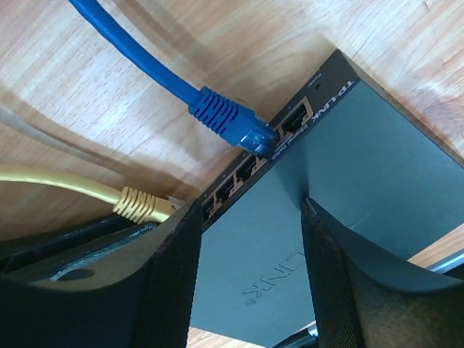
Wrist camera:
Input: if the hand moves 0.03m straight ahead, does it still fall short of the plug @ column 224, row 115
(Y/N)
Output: N
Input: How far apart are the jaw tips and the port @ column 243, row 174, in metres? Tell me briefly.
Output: About 0.015m from the port @ column 243, row 174.
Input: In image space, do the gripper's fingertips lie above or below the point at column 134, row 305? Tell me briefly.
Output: The gripper's fingertips appear above the point at column 134, row 305 in the picture.
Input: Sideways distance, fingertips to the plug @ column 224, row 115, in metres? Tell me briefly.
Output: 0.010m to the left.
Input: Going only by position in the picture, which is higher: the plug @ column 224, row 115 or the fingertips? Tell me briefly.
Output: In the picture, the plug @ column 224, row 115 appears higher than the fingertips.
